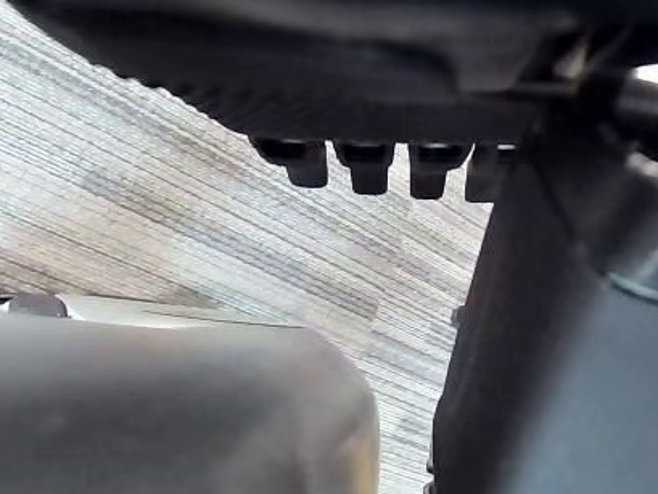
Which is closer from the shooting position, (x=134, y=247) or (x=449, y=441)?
(x=449, y=441)

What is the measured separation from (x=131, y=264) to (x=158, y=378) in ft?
1.052

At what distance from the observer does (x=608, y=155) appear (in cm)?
3.6

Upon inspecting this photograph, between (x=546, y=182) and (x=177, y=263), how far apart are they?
1.507 feet

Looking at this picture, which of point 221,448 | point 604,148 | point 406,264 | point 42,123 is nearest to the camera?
point 604,148

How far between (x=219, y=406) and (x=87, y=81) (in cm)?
40.0

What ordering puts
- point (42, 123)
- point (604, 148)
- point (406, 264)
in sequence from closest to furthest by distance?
point (604, 148) → point (42, 123) → point (406, 264)

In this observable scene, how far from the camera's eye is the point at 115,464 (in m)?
0.126

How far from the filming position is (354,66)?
0.042 meters

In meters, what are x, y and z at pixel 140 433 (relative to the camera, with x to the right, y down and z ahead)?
(-0.051, 0.052, 0.139)

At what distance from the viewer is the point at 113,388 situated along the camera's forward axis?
151 millimetres

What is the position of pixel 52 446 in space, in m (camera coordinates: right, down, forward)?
(-0.064, 0.048, 0.122)

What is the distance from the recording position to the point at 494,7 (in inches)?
1.42

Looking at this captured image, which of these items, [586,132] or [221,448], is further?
[221,448]

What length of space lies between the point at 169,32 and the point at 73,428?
4.72 inches

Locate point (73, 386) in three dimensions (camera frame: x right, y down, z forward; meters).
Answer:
(-0.071, 0.040, 0.146)

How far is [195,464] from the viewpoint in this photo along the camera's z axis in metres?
0.139

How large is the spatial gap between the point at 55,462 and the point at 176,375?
0.055m

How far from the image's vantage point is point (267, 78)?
45 millimetres

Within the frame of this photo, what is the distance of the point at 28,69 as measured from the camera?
46.2cm

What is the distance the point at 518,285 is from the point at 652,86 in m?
0.020

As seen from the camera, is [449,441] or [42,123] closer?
[449,441]

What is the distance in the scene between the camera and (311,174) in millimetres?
110
